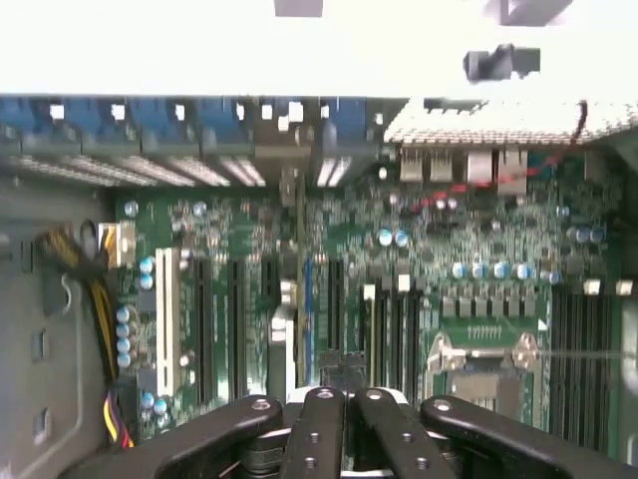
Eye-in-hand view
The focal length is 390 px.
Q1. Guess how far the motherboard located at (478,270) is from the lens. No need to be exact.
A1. 24 centimeters.

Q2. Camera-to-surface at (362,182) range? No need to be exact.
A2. 25 centimeters.

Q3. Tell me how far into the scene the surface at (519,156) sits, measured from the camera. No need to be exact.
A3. 22 centimeters.

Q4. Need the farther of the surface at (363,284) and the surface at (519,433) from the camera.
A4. The surface at (363,284).

